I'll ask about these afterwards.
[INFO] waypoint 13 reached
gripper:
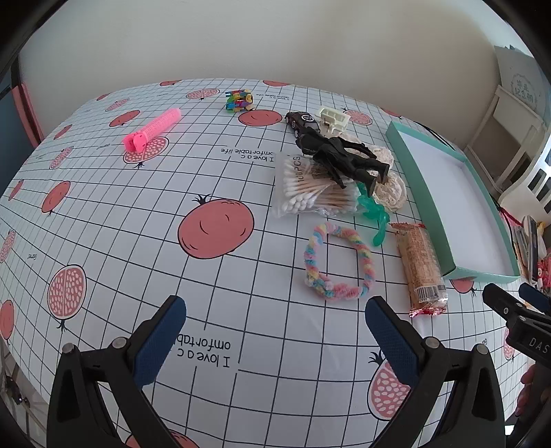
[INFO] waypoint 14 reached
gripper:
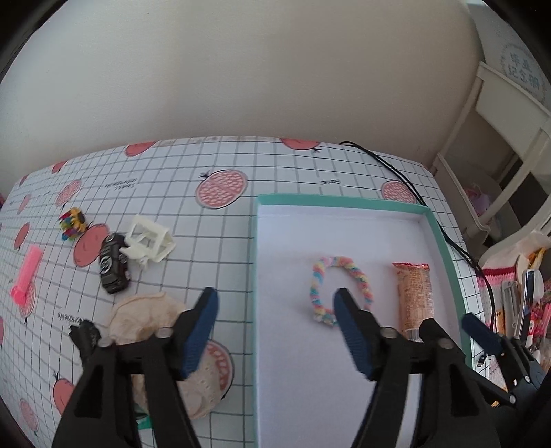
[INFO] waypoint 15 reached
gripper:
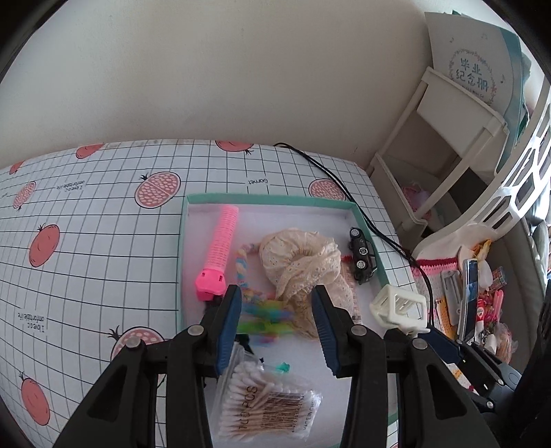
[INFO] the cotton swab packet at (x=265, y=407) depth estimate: 11 cm.
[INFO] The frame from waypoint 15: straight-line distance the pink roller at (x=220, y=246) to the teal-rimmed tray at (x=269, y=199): 9 cm.
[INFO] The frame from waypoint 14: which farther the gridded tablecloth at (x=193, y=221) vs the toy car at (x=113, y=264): The gridded tablecloth.
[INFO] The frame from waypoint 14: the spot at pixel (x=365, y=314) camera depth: 9 cm.
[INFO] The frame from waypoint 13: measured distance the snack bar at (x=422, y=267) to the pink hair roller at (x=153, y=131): 37 cm.
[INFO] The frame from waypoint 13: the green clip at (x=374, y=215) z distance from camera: 20 cm.
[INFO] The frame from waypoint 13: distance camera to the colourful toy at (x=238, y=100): 29 cm.
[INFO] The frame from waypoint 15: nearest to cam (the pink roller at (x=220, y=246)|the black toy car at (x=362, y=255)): The pink roller.
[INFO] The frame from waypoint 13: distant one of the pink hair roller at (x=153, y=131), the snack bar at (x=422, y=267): The pink hair roller.
